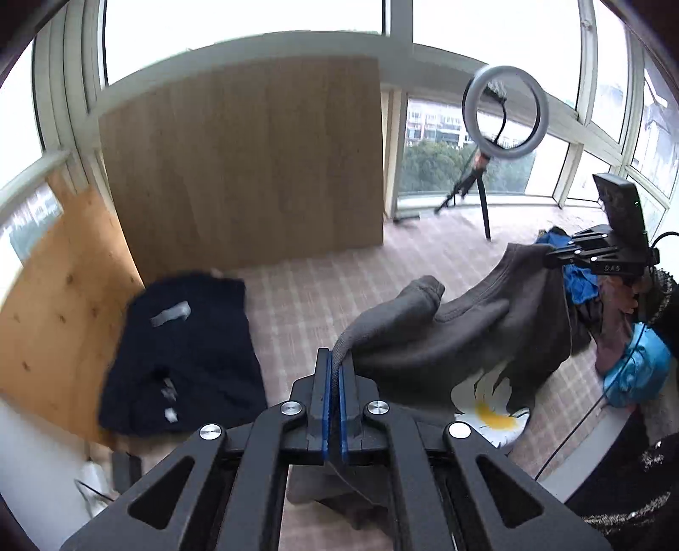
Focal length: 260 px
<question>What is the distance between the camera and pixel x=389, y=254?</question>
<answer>About 55.1 cm.</answer>
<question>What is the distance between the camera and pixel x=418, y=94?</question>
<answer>About 45.1 cm.</answer>
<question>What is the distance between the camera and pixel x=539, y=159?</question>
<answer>About 67.2 cm.</answer>
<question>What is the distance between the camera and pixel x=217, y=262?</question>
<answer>About 50.2 cm.</answer>
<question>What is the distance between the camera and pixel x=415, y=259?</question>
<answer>About 54.1 cm.</answer>
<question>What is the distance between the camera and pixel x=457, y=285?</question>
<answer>About 48.6 cm.</answer>
